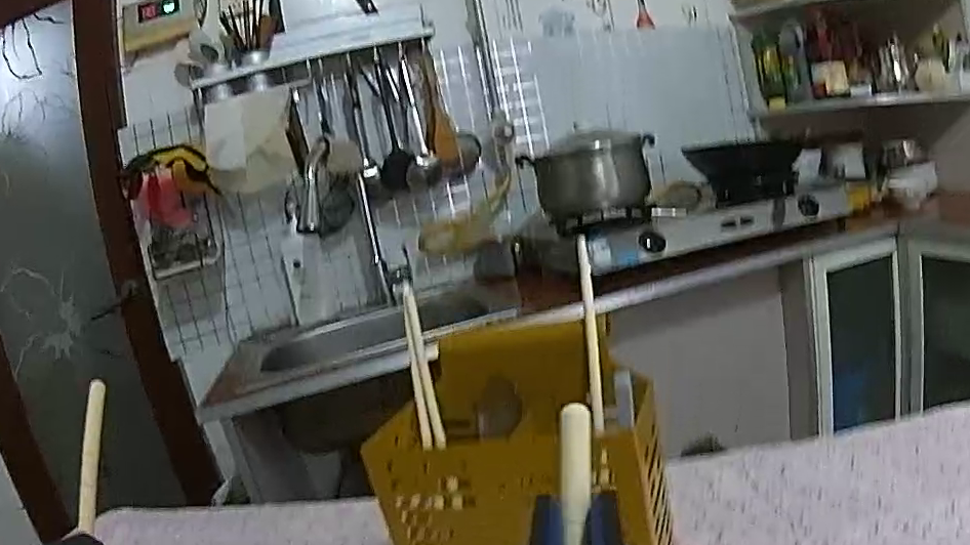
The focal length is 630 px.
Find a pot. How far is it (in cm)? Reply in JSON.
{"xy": [589, 174], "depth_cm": 125.9}
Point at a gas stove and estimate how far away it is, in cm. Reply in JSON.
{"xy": [617, 248], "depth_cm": 116.8}
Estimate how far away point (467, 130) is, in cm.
149.8
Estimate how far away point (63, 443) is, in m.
1.286
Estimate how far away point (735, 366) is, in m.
1.329
